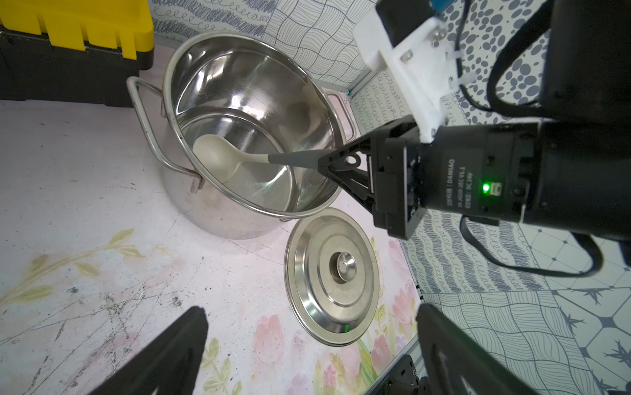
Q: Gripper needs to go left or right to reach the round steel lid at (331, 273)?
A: Right, as far as I can tell.
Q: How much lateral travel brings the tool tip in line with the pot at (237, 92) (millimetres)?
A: Looks like 136 millimetres left.
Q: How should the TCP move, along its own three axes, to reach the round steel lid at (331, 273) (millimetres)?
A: It's 44 millimetres right, 263 millimetres down and 279 millimetres forward.
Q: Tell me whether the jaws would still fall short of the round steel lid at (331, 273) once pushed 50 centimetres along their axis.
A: No
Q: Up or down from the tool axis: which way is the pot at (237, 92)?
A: In the end effector's frame, the vertical direction toward the pot at (237, 92) is up.
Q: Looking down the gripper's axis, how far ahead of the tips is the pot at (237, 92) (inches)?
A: It's 15.1 inches.
